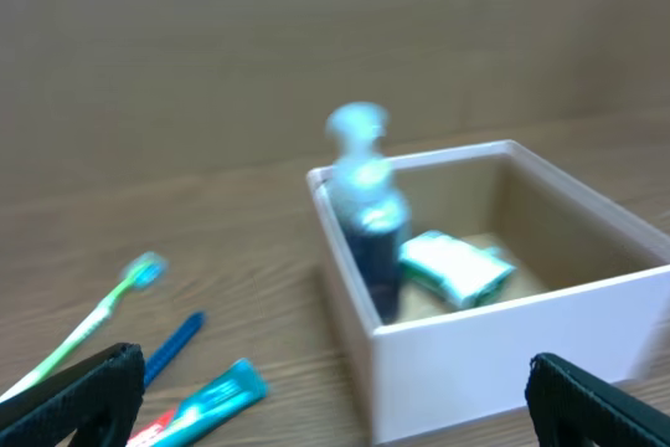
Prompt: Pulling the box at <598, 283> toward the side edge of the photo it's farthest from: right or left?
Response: left

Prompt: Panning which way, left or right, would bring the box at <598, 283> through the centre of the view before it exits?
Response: right

